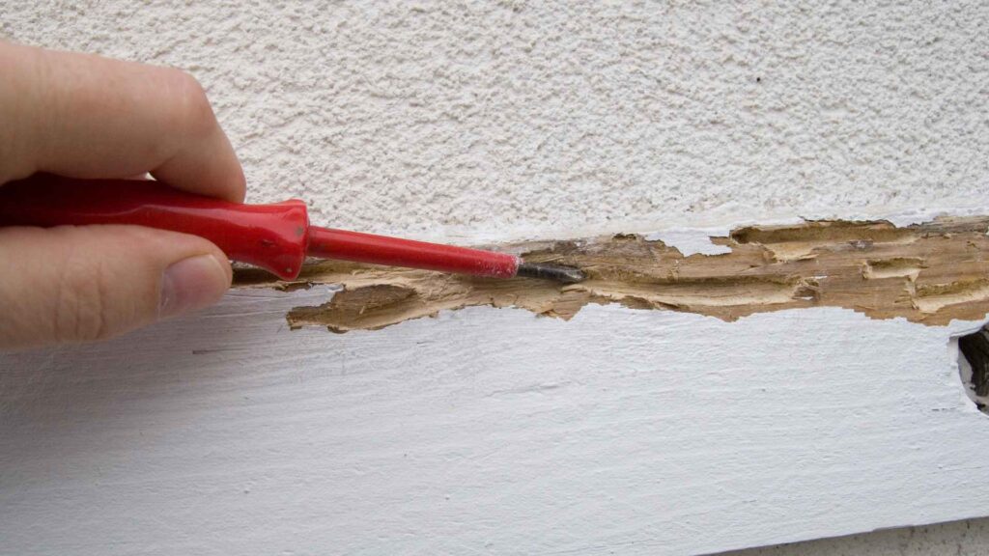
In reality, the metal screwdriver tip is 0.3 cm wide.
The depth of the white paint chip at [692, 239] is 16.4 cm.
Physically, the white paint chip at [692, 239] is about 1.9 cm in length.
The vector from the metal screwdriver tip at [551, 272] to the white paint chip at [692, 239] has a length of 3.4 cm.
